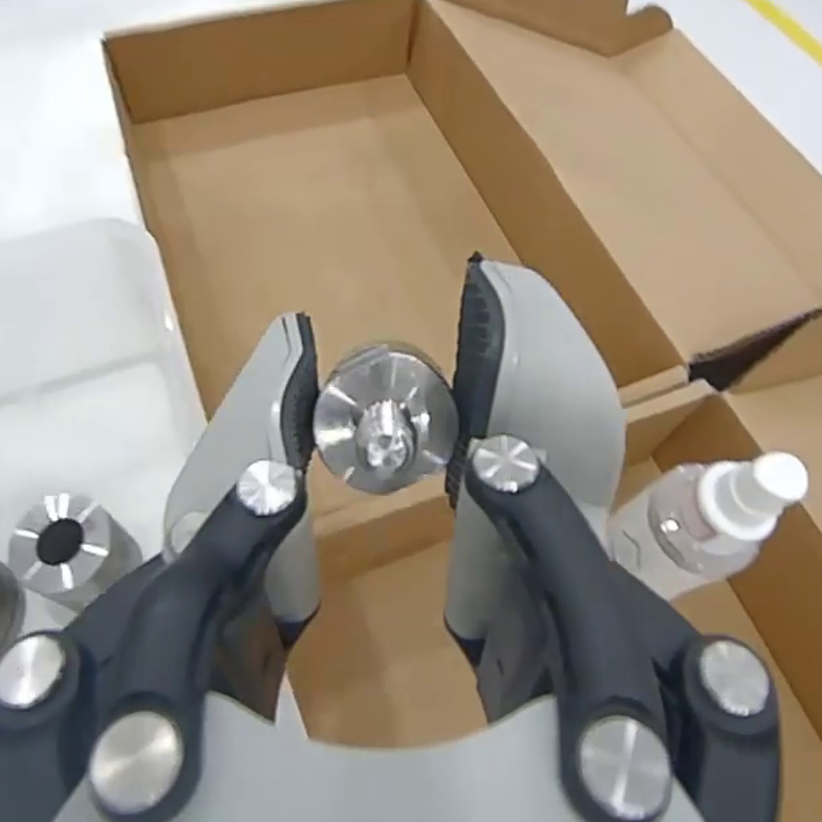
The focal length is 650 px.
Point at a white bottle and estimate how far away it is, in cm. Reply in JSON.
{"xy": [700, 521], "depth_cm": 21.4}
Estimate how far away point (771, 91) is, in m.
1.63
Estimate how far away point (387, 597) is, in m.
0.30
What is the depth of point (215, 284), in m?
0.38
